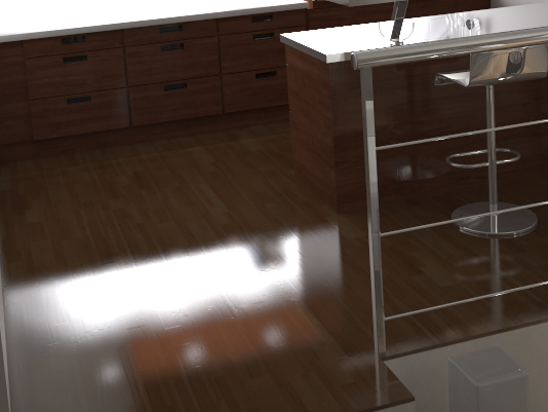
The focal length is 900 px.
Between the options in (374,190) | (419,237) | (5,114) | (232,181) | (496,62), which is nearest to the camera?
(374,190)

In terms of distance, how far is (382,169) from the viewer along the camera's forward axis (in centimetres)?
449

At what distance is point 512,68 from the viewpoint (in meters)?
3.84

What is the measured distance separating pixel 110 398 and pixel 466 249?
5.52 ft

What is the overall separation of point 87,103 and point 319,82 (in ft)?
6.09

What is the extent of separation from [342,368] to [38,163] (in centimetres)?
299

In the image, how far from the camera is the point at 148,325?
11.7ft

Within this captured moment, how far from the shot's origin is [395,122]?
4.43 m

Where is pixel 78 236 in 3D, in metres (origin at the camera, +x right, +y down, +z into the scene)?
(-0.93, 0.14, 4.41)

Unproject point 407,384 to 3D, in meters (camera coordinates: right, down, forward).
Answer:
(0.46, 0.59, 3.31)

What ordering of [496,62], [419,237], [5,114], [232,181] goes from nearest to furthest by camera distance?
1. [496,62]
2. [419,237]
3. [232,181]
4. [5,114]

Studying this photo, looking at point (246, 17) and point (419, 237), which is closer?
point (419, 237)

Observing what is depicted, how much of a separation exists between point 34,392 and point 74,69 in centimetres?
279

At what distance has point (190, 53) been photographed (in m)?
5.72

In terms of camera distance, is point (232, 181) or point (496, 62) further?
point (232, 181)

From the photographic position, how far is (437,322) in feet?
11.3

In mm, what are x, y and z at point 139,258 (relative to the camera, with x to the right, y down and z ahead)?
(-600, 223, 4135)

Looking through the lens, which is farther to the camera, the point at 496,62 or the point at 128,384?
the point at 496,62

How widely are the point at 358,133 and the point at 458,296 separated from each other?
1.07 metres

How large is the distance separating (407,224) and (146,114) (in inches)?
84.5

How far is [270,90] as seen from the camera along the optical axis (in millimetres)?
5976

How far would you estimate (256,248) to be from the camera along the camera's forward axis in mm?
4159

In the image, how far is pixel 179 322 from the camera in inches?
140
